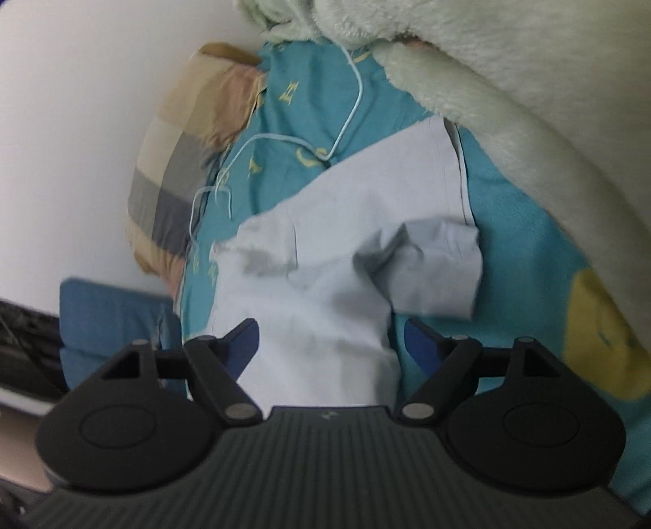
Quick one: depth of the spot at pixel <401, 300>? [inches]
approx. 6.8 inches
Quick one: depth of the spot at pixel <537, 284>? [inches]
approx. 4.9 inches
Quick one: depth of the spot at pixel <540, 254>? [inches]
approx. 4.9 inches
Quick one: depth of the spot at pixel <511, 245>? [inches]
approx. 5.5 inches
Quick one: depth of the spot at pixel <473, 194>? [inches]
approx. 6.5 inches
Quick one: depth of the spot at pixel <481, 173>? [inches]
approx. 6.3 inches
